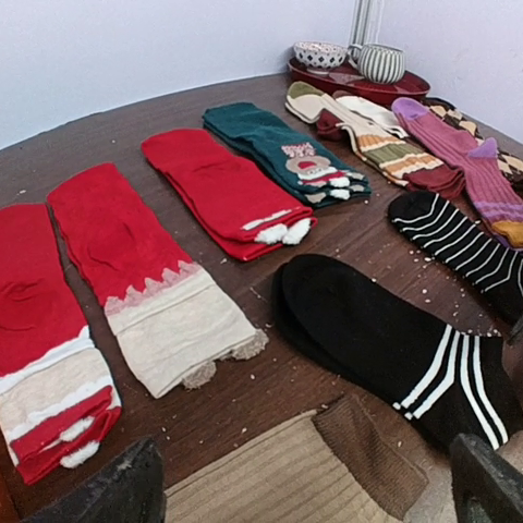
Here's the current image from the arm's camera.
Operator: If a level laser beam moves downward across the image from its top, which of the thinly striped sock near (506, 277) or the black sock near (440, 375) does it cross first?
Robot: The thinly striped sock
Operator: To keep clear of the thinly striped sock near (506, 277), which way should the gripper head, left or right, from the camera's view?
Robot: Left
